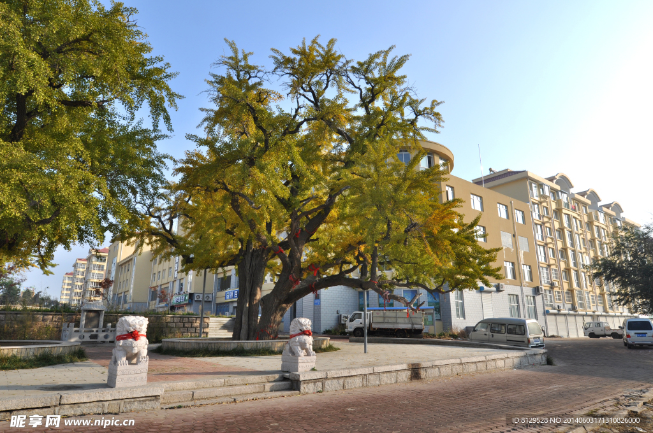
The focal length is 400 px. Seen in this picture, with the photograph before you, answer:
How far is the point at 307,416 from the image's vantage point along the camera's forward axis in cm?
598

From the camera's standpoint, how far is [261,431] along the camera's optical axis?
199 inches

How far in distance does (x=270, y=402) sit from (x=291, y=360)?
138 cm

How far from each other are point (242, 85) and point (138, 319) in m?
8.09

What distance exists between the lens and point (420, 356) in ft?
39.9

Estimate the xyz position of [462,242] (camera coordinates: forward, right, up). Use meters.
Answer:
(12.05, 4.08, -0.78)

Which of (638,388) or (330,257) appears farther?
(330,257)

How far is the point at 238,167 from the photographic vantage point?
10828 millimetres

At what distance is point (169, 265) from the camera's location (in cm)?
5600

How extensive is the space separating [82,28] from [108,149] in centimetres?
270

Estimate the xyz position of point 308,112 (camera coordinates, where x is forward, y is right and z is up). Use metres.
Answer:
(12.47, -0.57, 3.25)

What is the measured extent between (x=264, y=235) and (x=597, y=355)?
1563 cm

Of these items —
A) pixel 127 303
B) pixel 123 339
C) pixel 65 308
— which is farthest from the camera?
pixel 127 303

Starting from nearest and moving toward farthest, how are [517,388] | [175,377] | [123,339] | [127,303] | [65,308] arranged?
1. [123,339]
2. [175,377]
3. [517,388]
4. [65,308]
5. [127,303]

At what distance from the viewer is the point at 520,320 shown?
56.5ft

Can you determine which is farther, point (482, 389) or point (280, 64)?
point (280, 64)

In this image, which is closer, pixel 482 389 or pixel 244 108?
pixel 482 389

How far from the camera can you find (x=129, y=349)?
6371 mm

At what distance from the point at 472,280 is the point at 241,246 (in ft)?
28.0

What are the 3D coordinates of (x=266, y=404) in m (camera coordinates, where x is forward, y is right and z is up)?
(6.73, -1.00, -3.16)

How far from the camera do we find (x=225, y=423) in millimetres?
5387

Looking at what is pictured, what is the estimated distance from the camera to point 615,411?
21.1 feet

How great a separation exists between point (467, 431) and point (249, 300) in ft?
35.1
